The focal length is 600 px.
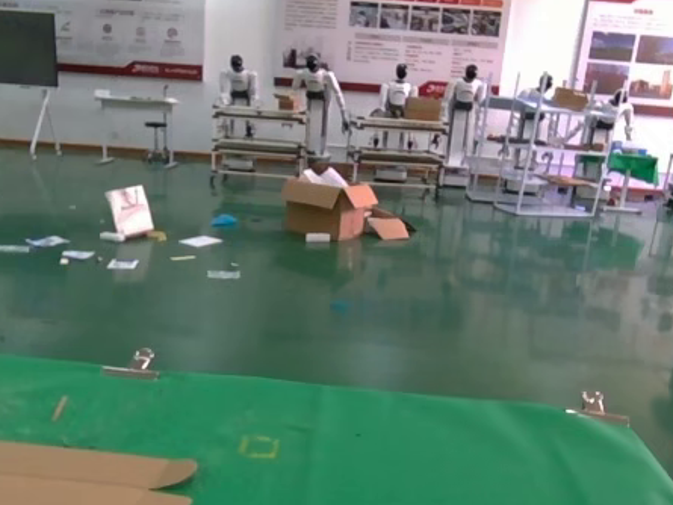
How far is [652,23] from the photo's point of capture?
677.0 cm

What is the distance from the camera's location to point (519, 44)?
729.9 centimetres

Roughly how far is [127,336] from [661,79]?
6706 mm

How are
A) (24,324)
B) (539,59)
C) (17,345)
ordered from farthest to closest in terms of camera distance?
(539,59) > (24,324) > (17,345)

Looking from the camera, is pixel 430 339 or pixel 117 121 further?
pixel 117 121

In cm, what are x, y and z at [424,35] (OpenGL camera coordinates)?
(107.8, 266.7, -737.9)

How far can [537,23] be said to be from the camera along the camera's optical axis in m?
7.221

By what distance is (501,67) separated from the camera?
739.3cm

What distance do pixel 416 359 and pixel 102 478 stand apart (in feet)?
7.558

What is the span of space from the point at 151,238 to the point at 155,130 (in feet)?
12.443

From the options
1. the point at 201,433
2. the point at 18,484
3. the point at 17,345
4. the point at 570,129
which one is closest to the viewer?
the point at 18,484

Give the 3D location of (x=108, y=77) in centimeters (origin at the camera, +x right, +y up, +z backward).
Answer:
(-291.3, 222.7, -759.2)

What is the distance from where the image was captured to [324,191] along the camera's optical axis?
4.385m

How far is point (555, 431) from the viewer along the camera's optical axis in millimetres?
696

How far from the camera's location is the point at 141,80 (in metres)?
7.610

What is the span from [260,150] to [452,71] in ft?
8.700

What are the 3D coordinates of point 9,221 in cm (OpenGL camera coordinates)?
(-243.3, 23.1, -438.3)

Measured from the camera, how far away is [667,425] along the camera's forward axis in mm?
2319

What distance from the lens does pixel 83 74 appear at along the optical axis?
756.1 cm

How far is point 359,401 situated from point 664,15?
7.577 m

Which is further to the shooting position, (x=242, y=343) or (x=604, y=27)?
(x=604, y=27)

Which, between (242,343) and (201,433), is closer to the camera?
(201,433)

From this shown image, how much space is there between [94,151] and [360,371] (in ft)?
21.070
